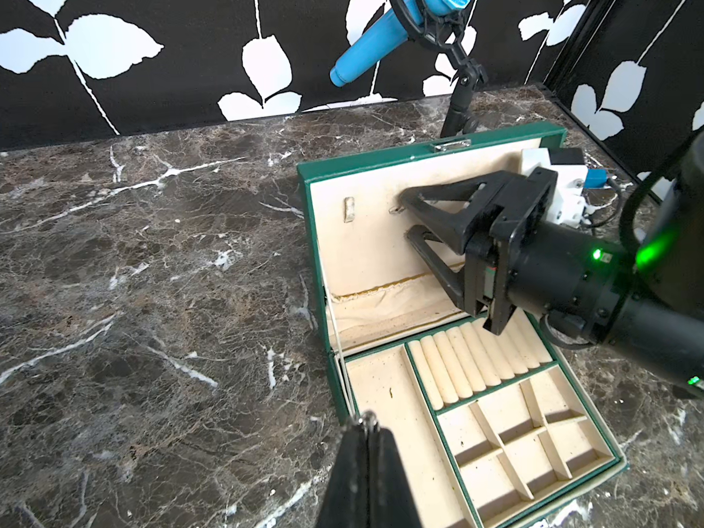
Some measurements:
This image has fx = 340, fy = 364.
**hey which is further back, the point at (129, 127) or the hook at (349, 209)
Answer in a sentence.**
For the point at (129, 127) versus the hook at (349, 209), the deeper object is the point at (129, 127).

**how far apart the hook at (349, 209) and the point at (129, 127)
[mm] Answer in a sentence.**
The estimated distance from the point at (129, 127) to the hook at (349, 209) is 464 mm.

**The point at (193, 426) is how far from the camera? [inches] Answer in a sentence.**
Relative to the camera, the point at (193, 426) sits at a depth of 13.0 in.

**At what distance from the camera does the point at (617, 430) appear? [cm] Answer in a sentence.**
The camera sees the point at (617, 430) at a depth of 36.1 cm.

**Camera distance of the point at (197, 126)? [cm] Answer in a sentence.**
The point at (197, 126) lies at roughly 55.3 cm from the camera.

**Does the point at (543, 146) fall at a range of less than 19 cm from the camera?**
no

